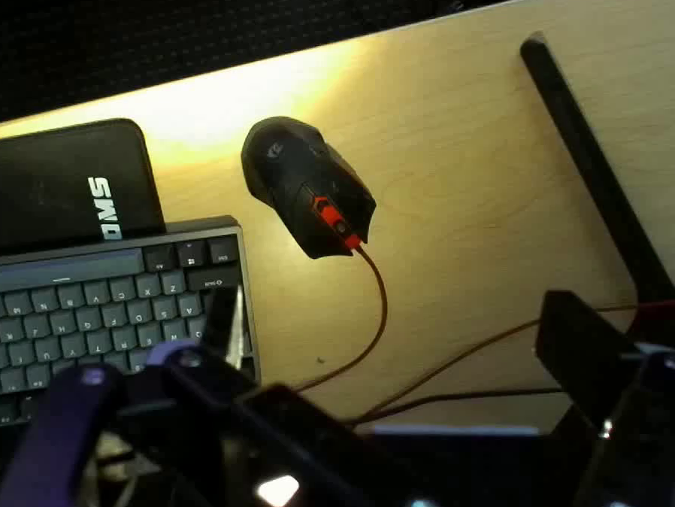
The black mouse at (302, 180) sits 39.5 cm from the camera.
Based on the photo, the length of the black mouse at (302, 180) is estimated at 12.1 cm.
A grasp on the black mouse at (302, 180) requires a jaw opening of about 6.3 cm.
